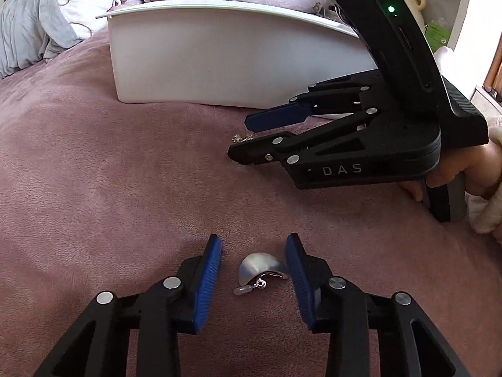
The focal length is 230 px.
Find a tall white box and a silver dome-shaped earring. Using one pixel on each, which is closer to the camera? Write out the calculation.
Tall white box: pixel (211, 59), depth ≈ 17.3 cm
Silver dome-shaped earring: pixel (261, 269), depth ≈ 10.4 cm
Depths: 10.4 < 17.3
Closer: silver dome-shaped earring
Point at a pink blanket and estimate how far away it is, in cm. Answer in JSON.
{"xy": [82, 170], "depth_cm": 11.7}
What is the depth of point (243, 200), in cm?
14.1
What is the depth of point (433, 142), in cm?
7.6
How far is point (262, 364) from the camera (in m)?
0.078
